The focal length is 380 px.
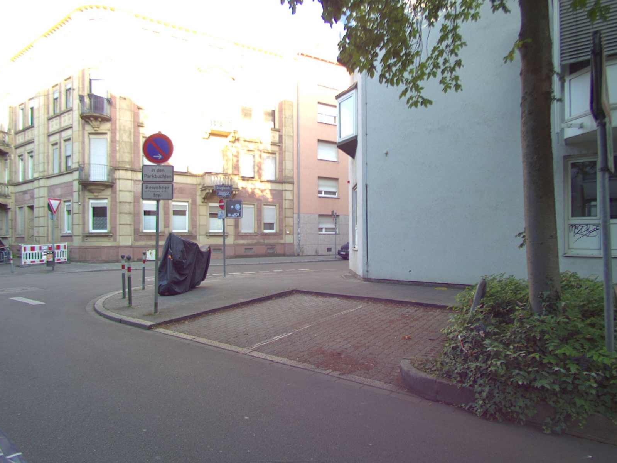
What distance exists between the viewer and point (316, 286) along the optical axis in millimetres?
10482

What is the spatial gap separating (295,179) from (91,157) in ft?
42.5

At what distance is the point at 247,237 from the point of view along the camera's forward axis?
25341 millimetres

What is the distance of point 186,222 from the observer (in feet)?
76.2

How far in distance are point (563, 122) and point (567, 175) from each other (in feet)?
3.76

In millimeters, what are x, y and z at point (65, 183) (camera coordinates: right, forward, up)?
(-14239, 21815, 2739)

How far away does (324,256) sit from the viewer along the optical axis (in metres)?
28.7

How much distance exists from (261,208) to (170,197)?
18.9 m

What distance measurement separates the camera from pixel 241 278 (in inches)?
537

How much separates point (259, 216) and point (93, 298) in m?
16.8

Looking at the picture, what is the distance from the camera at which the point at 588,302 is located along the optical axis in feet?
14.1

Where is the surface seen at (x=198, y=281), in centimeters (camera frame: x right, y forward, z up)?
(-305, 1056, -134)

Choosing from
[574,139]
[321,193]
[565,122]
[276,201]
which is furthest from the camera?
[321,193]

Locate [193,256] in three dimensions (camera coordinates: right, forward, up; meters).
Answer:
(-3.07, 10.04, -0.65)

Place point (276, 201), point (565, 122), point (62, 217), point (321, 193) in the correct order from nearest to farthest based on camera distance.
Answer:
point (565, 122) < point (62, 217) < point (276, 201) < point (321, 193)

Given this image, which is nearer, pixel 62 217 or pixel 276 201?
pixel 62 217

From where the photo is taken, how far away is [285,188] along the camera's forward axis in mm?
26884

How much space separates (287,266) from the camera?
21019 mm

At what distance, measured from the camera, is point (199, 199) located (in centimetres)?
2344

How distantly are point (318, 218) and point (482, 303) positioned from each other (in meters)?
21.0

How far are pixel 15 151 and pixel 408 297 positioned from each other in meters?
29.9

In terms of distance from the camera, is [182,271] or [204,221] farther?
[204,221]
